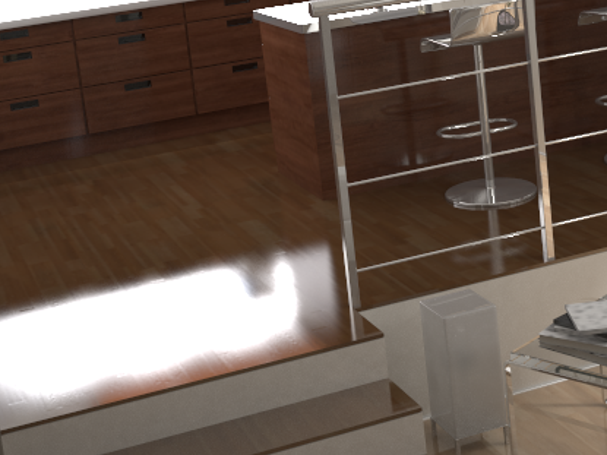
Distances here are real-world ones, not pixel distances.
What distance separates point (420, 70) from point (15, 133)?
2.36m

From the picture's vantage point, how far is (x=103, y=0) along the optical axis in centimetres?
706

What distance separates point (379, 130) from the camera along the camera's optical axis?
567 cm

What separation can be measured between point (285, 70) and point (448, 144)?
0.81 metres

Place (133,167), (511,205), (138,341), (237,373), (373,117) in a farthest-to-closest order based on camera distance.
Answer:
(133,167) > (373,117) > (511,205) > (138,341) > (237,373)

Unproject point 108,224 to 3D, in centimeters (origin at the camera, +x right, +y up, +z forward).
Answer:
(-85, 2, 569)

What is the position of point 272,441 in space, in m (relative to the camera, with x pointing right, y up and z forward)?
(-0.09, -0.61, 3.89)

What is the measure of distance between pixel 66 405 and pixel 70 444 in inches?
4.3

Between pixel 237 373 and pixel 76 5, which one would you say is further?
pixel 76 5

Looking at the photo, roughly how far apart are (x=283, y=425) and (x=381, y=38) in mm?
2163

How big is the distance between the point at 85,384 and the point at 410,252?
4.60ft

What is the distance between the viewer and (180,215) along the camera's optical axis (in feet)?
18.7

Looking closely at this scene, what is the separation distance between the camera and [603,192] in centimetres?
532

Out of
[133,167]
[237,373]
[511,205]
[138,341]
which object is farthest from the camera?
[133,167]

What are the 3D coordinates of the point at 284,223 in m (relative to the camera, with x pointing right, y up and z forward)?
(-0.08, 0.02, 5.41)

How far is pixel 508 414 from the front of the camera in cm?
412

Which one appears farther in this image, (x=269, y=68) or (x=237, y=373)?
(x=269, y=68)

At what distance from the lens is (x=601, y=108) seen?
604 cm

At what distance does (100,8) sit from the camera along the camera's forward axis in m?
6.77

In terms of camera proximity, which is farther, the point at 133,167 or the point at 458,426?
the point at 133,167

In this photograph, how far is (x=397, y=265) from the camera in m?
4.76

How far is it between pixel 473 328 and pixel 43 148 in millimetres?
3426

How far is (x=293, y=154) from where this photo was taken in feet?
19.5
